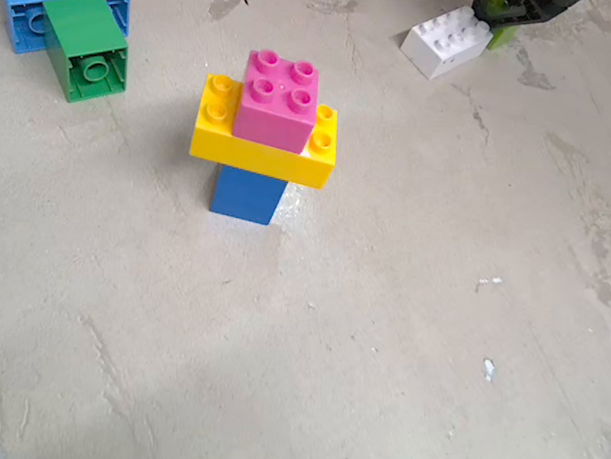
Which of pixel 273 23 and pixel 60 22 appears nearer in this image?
pixel 60 22

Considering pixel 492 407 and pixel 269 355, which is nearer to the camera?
pixel 269 355

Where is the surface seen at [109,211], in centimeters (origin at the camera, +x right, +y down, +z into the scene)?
(-9.3, -0.9, 25.5)

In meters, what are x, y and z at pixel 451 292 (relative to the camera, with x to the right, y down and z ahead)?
(0.077, 0.030, 0.294)

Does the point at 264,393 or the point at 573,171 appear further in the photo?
the point at 573,171

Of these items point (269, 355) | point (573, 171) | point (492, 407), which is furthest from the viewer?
point (573, 171)

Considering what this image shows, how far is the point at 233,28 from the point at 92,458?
24.4cm

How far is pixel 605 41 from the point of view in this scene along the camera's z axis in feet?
1.56

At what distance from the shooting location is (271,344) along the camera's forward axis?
249 millimetres

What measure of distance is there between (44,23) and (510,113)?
0.991 feet

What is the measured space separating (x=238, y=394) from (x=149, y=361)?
0.04 metres

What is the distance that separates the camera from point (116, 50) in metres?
0.27

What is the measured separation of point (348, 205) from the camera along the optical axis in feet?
0.99

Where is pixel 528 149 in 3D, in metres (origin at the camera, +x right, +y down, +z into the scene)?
(0.151, -0.052, 0.372)

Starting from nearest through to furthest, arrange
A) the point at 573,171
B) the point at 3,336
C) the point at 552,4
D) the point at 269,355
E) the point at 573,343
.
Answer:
the point at 3,336, the point at 269,355, the point at 573,343, the point at 552,4, the point at 573,171

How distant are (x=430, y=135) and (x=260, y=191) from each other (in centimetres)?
14.1

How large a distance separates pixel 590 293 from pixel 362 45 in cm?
20.5

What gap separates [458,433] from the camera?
25.6 centimetres

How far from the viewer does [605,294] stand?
328 millimetres

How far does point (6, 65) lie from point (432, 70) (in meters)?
0.26

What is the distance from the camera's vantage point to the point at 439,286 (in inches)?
11.54

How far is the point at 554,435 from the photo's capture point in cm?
27.1

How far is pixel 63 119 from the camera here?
27.3cm
